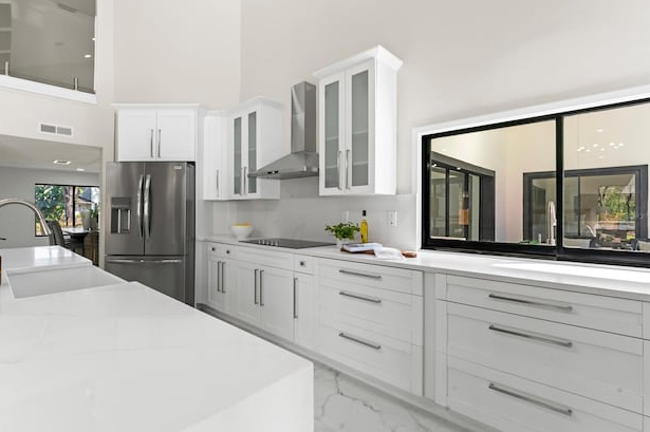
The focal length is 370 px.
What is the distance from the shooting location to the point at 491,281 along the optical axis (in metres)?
1.79

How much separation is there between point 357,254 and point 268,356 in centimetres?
185

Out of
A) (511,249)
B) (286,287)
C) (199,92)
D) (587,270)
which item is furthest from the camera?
(199,92)

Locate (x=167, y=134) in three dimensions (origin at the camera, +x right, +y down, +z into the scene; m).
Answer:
(-1.73, -0.89, 4.02)

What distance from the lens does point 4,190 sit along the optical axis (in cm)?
774

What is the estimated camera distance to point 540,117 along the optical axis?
2.29 meters

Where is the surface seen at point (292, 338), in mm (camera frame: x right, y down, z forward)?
(-258, 965, 2887)

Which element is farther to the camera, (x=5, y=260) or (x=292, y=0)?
(x=292, y=0)

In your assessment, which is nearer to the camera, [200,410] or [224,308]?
[200,410]

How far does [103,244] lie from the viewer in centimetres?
408

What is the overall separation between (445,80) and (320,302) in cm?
184

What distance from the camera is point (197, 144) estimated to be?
4.08 meters

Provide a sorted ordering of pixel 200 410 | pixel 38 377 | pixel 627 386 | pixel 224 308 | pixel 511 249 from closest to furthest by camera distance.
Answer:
pixel 200 410
pixel 38 377
pixel 627 386
pixel 511 249
pixel 224 308

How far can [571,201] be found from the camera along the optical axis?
220 cm

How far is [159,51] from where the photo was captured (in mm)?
4407

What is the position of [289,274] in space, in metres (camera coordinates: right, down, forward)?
(-0.28, 0.46, 2.89)

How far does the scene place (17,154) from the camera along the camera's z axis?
4.72 metres

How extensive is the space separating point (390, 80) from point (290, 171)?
1110 millimetres

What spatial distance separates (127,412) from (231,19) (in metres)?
5.03

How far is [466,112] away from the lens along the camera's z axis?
8.37ft

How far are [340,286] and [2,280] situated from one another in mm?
1770

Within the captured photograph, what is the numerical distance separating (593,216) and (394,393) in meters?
1.57

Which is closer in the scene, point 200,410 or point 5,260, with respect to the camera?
point 200,410
